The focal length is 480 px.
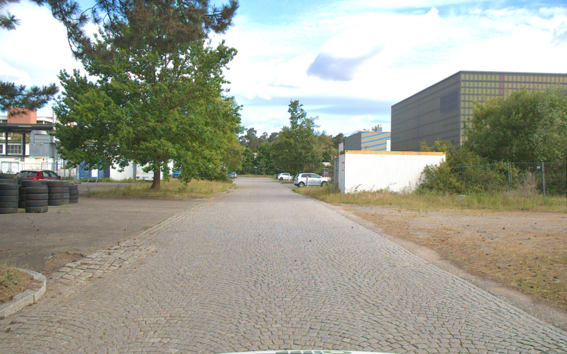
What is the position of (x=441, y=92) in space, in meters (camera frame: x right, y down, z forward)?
(15.32, -7.81, 47.68)

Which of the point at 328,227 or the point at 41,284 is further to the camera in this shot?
the point at 328,227

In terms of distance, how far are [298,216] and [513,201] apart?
10.00 meters

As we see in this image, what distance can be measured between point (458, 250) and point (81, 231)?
8.97 metres

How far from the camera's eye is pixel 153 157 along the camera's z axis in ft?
83.4

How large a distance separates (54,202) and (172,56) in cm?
1400

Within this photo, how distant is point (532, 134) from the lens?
27.6m

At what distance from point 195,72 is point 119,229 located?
1671 cm

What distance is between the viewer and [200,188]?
35.6 metres

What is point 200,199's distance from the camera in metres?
27.6

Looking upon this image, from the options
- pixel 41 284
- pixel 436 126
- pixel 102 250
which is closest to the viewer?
pixel 41 284

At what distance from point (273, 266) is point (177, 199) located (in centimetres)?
2002

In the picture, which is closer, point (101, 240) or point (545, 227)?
point (101, 240)

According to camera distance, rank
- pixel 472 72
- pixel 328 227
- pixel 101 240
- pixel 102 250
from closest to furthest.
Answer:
pixel 102 250 → pixel 101 240 → pixel 328 227 → pixel 472 72

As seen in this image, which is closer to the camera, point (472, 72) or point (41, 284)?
point (41, 284)

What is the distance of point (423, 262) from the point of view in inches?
337

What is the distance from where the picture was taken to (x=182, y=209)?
1985 centimetres

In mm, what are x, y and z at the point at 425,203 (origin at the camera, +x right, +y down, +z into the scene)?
(7000, 1418, 24303)

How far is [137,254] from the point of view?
8.87m

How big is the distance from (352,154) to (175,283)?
22.6 metres

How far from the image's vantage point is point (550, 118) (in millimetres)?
29857

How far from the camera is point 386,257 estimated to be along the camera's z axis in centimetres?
900

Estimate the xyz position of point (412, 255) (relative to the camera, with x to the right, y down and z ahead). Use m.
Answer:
(2.42, 1.50, 9.27)
